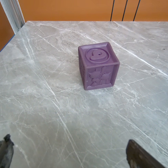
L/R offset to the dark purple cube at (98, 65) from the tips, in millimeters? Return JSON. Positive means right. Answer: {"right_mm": 42}
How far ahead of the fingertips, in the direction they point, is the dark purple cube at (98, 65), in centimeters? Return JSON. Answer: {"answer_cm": 10.4}
